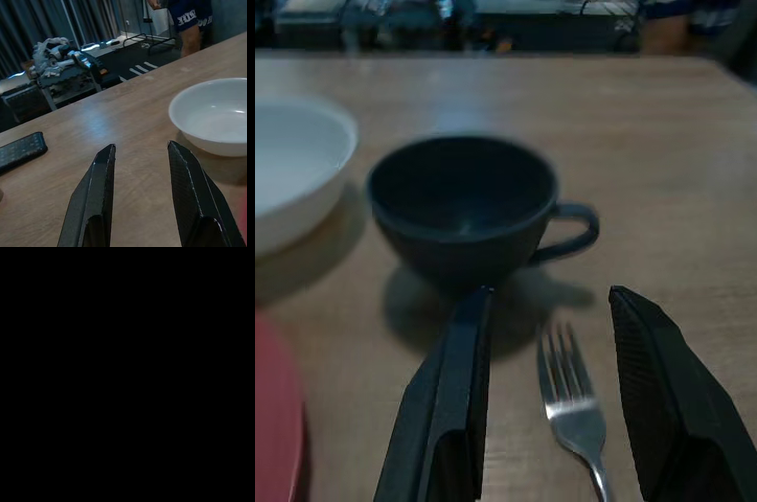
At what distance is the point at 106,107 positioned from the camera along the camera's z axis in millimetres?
489

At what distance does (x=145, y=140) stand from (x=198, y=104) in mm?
102

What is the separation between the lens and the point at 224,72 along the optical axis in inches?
18.98

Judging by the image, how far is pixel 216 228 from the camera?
64mm

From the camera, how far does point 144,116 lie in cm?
41.4

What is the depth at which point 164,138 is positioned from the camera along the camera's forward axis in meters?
0.34

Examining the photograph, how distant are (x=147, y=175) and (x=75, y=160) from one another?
12.9 cm

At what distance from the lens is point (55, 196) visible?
0.975 feet

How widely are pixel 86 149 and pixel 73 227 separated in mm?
311

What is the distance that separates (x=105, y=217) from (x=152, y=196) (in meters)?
0.20

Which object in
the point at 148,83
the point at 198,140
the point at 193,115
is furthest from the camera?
the point at 148,83

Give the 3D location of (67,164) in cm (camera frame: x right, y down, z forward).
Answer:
(-9.0, 6.7, 34.9)

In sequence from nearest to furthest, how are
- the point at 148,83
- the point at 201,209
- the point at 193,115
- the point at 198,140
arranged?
the point at 201,209
the point at 198,140
the point at 193,115
the point at 148,83

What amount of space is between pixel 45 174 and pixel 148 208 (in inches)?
7.16

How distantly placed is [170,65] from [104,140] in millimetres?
341

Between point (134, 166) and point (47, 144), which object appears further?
point (47, 144)

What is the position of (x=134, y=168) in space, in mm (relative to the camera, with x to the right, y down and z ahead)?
(17, 63, 301)

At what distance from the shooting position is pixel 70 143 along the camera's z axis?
15.78 inches

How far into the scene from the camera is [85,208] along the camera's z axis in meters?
0.07

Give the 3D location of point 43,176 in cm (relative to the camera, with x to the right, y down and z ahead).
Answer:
(-12.4, 8.4, 34.0)

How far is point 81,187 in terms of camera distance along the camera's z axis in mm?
77

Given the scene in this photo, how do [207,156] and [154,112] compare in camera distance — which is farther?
[154,112]
